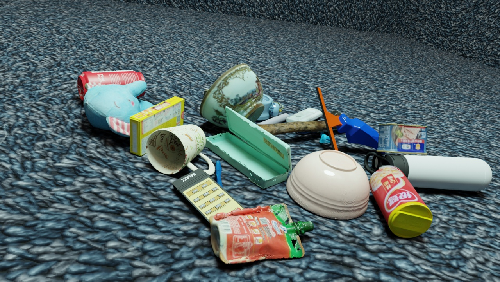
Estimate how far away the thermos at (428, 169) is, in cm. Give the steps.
Opposite edges: (365, 168), (492, 175)
Actual size across the view ≈ 26.5 cm
Size in the image = √((492 − 365)² + (175 − 168)²) = 127 px
Focal length ≈ 360 px
Depth = focal length × actual size / size in the image = 360 × 26.5 / 127 = 75.1 cm
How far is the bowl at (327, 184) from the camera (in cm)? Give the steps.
Opposite edges: (286, 184), (369, 184)
Actual size across the view ≈ 14.9 cm
Size in the image = 369 − 286 = 83 px
Depth = focal length × actual size / size in the image = 360 × 14.9 / 83 = 64.6 cm
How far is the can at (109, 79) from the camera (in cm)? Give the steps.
Opposite edges: (78, 93), (142, 73)
Actual size across the view ≈ 16.0 cm
Size in the image = √((142 − 78)² + (93 − 73)²) = 67 px
Depth = focal length × actual size / size in the image = 360 × 16.0 / 67 = 86.0 cm
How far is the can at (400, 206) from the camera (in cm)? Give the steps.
Opposite edges: (375, 171), (420, 234)
Actual size across the view ≈ 13.3 cm
Size in the image = √((420 − 375)² + (234 − 171)²) = 77 px
Depth = focal length × actual size / size in the image = 360 × 13.3 / 77 = 62.2 cm
